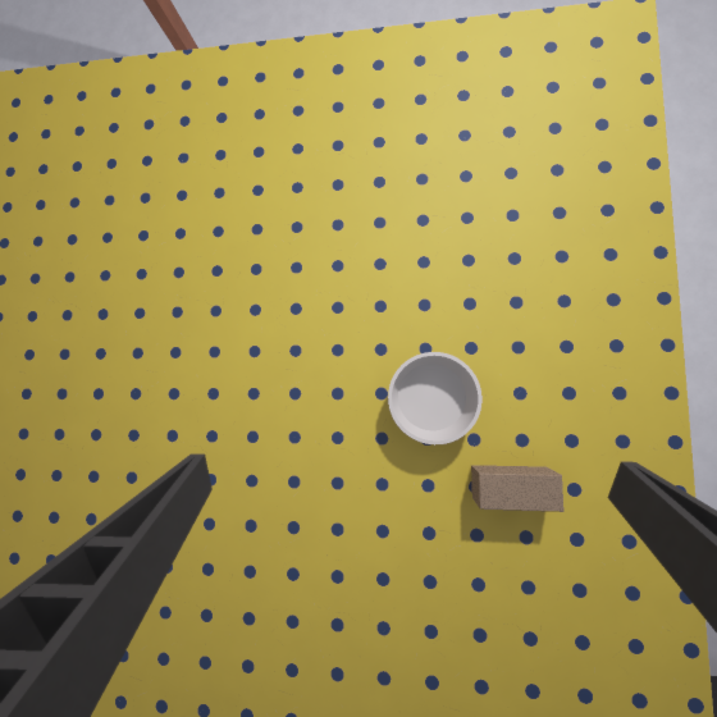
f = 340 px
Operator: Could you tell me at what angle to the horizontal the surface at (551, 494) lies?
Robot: About 0°.
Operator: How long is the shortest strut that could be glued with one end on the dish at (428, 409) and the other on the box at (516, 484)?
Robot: About 1.3 inches.
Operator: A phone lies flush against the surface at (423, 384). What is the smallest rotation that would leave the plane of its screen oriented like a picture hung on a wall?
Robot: About 90°.
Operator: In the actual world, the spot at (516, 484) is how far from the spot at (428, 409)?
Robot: About 3.9 inches.
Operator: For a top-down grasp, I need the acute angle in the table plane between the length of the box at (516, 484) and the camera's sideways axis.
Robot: About 0°.
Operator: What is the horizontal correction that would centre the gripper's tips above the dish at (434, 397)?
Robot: About 1.4 inches.
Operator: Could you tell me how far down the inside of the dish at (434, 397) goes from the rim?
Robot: About 0.9 inches.
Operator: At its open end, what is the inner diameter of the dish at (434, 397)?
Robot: About 3.1 inches.
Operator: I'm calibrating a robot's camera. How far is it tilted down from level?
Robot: About 82°.
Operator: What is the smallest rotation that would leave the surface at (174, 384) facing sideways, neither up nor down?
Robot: About 90°.
